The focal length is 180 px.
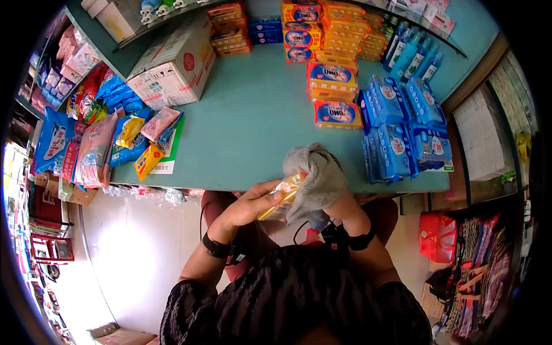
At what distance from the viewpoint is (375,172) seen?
0.34m

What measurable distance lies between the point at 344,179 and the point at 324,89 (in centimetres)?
23.2

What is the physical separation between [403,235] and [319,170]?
99.0cm

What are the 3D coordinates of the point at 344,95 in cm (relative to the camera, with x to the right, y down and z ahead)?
(17.0, -19.7, 36.8)

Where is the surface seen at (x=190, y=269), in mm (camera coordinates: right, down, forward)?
(-176, 196, 306)

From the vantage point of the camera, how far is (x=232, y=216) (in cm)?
29.2

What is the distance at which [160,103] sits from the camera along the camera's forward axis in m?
0.43

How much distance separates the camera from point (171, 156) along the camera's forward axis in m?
0.43

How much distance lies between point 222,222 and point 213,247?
0.06 meters

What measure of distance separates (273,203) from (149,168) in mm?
386

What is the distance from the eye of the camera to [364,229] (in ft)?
0.89

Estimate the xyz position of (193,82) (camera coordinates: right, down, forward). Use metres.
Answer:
(-0.225, -0.265, 0.409)

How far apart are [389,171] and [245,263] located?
0.43 metres

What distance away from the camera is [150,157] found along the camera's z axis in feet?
1.32

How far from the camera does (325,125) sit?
39.6cm

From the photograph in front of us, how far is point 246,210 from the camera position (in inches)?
10.92

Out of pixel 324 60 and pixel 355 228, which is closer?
pixel 355 228

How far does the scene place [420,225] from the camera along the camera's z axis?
869 mm

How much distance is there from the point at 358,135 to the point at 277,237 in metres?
0.73
